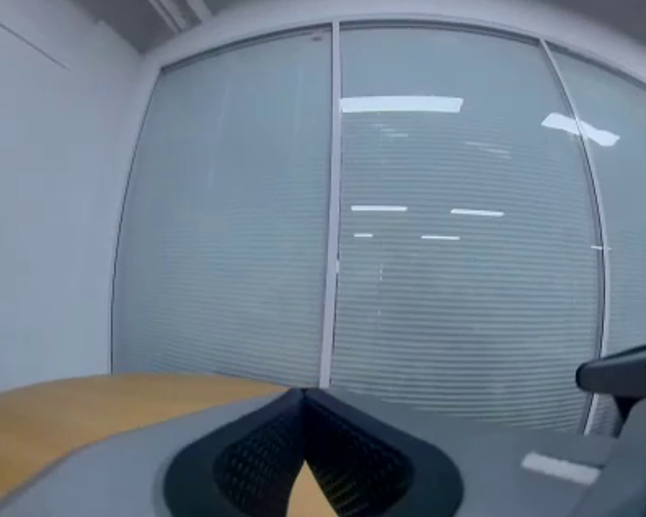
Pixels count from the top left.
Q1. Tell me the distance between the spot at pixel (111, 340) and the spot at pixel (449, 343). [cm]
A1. The spot at pixel (111, 340) and the spot at pixel (449, 343) sit about 152 cm from each other.

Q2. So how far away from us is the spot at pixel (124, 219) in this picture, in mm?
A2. Looking through the camera, the spot at pixel (124, 219) is about 1058 mm away.

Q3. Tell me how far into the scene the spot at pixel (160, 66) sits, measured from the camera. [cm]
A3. Measured from the camera, the spot at pixel (160, 66) is 121 cm away.

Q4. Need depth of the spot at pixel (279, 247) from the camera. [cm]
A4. The spot at pixel (279, 247) lies at roughly 90 cm from the camera.

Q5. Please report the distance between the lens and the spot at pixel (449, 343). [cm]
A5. In this image, the depth of the spot at pixel (449, 343) is roughly 75 cm.

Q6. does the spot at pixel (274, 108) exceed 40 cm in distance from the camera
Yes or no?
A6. Yes.

